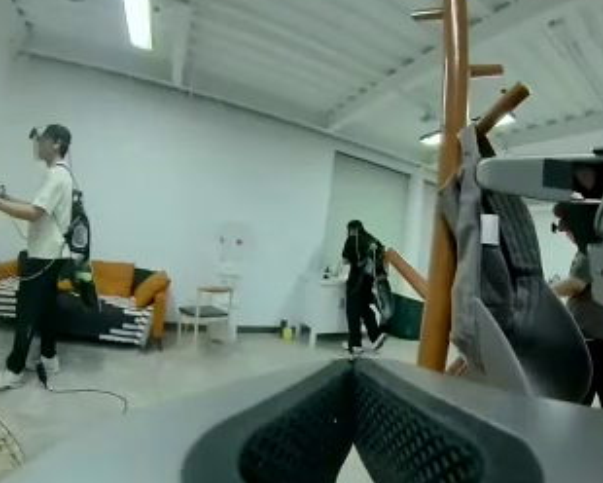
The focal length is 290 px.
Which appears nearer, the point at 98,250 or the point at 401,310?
the point at 98,250

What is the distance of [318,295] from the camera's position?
15.311 ft

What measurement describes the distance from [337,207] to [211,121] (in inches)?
104.36

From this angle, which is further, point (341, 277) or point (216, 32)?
point (341, 277)

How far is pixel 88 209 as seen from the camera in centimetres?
382.3

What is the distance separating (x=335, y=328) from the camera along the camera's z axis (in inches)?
189.70

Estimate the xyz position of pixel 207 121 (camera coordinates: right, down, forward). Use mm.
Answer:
(-1517, -1842, 4375)

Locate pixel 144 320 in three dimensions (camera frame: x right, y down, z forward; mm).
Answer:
(-1896, 954, 3408)

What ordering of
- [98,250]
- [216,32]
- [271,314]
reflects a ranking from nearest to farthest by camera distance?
[216,32], [98,250], [271,314]

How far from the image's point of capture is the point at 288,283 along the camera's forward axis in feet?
16.696

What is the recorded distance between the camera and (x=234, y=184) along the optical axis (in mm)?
4619

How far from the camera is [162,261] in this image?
4.310 meters

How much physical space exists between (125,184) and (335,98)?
3.381 m

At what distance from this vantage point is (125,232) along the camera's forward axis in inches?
160.32

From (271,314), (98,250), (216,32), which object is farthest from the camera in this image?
(271,314)

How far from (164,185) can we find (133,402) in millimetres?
2959

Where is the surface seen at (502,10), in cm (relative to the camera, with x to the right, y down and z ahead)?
(166.0, -199.2, 170.5)

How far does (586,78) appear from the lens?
7.001 ft

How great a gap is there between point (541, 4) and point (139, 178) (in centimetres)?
506.1

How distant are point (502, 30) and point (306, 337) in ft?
16.463

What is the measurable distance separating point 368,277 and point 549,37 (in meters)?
3.772

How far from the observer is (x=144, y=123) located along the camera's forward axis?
4.021 metres

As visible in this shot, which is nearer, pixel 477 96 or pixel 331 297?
pixel 477 96
